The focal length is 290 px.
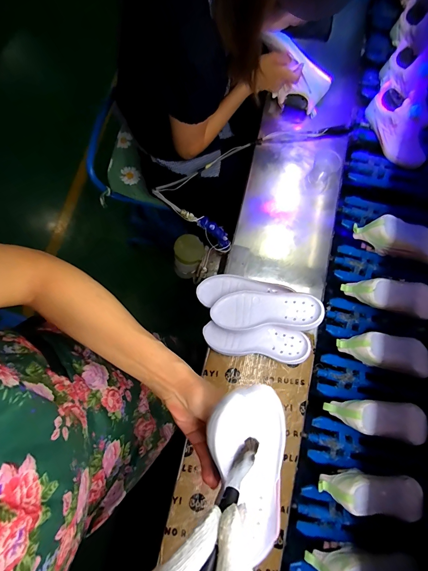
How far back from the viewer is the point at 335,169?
2.295ft

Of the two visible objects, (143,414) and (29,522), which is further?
(143,414)

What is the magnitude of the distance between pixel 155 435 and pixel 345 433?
16.95 inches

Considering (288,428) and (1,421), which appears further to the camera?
(288,428)

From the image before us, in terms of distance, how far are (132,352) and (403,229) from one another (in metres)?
0.641

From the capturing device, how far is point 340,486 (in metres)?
0.548

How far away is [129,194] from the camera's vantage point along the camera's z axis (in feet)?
3.142

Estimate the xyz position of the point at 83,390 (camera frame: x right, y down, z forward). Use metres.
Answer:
(-0.164, 0.132, 0.366)

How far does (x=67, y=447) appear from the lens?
24.2cm

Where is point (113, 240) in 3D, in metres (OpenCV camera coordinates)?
(-0.488, -0.216, 1.419)

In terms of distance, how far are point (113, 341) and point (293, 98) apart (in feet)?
2.436

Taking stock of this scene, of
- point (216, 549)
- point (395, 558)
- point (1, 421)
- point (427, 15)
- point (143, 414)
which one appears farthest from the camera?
point (427, 15)

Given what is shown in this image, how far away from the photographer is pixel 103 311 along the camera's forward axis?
0.354 m

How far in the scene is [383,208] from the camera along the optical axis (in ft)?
2.443

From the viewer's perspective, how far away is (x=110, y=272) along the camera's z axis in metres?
1.512

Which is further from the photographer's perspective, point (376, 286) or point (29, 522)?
point (376, 286)

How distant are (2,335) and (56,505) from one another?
0.655 feet

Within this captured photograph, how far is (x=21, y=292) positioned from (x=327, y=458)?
26.19 inches

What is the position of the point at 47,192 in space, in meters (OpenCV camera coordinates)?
(-0.957, -0.537, 1.692)

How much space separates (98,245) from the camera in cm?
142.3

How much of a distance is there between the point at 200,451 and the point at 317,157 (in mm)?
689

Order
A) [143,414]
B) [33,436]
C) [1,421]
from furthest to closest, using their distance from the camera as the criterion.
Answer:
1. [143,414]
2. [33,436]
3. [1,421]

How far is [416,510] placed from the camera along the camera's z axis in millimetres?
550
